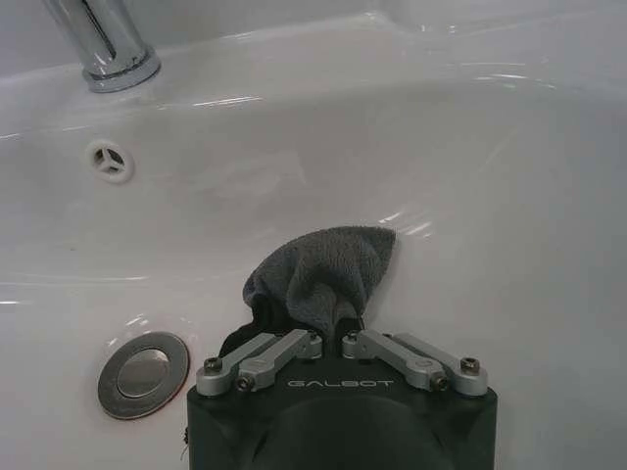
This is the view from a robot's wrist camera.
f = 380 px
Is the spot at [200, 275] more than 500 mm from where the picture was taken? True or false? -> false
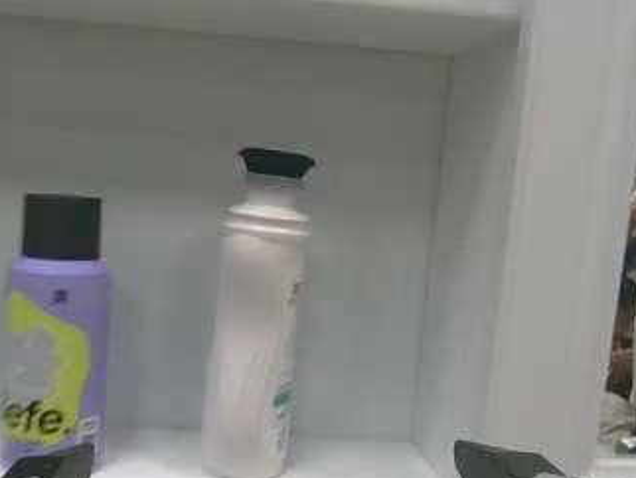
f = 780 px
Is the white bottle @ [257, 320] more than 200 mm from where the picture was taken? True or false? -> true
